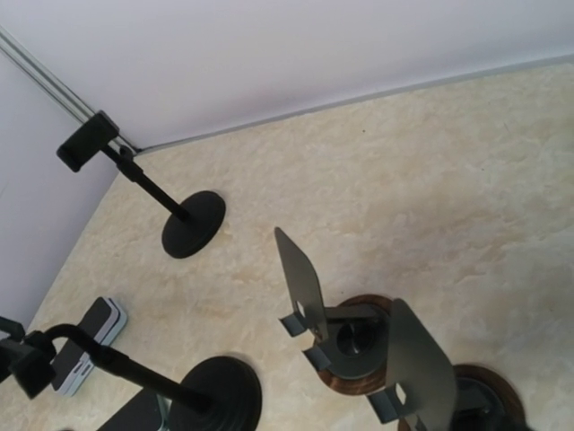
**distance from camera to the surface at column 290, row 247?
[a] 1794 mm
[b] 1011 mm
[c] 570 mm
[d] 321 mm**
d

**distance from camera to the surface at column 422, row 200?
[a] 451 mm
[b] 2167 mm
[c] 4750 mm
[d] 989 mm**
a

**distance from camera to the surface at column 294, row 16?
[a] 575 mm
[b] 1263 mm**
a

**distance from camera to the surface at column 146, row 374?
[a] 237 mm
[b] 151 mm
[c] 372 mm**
c

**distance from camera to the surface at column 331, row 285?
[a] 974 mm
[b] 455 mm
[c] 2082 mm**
b

